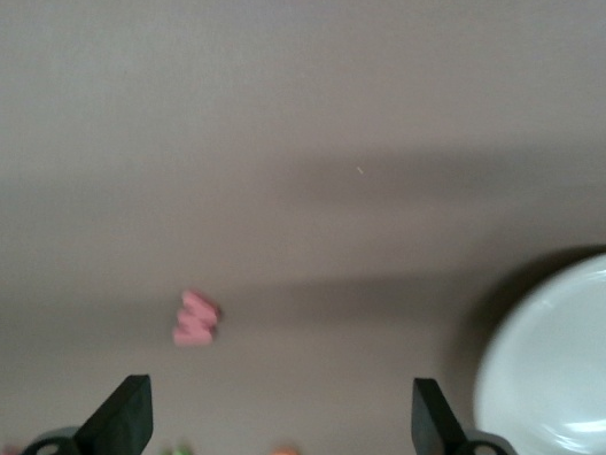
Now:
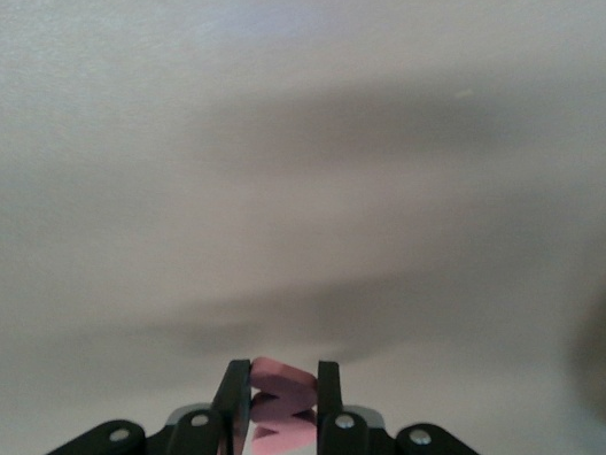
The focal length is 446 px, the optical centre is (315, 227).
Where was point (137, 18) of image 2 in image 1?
[150, 107]
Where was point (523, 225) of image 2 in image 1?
[401, 262]
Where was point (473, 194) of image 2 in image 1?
[365, 237]
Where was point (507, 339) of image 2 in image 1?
[391, 344]
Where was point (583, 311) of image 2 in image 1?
[446, 329]
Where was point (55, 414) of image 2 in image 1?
[64, 366]
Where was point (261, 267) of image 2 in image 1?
[217, 273]
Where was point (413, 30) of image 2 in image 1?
[326, 128]
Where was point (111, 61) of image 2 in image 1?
[132, 131]
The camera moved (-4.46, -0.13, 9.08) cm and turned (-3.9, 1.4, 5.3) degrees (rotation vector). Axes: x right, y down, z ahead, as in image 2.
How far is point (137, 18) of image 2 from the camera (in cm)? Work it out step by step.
In image 1: (150, 107)
Lens distortion: small
Without the rotation = (150, 107) rotated by (3.9, -1.4, -5.3) degrees = (122, 89)
Shift in y = 89 - 18 = 71 px
Pixels from centre = 89 - 227 = -138 px
Depth = (focal length × move down - pixels from centre × move ahead) / shift = (446 × (-0.13) - (-138) × 9.08) / 71 = (-57.98 - (-1253.04)) / 71 = 1195.06 / 71 = 16.8 cm
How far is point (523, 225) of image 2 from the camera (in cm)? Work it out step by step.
In image 1: (401, 262)
Lens distortion: small
Without the rotation = (401, 262) rotated by (3.9, -1.4, -5.3) degrees = (391, 224)
Shift in x = 391 - 523 = -132 px
Pixels from centre = 391 - 315 = 76 px
Depth = (focal length × move right - pixels from centre × move ahead) / shift = (446 × (-4.46) - 76 × 9.08) / (-132) = (-1989.16 - 690.08) / (-132) = -2679.24 / (-132) = 20.3 cm
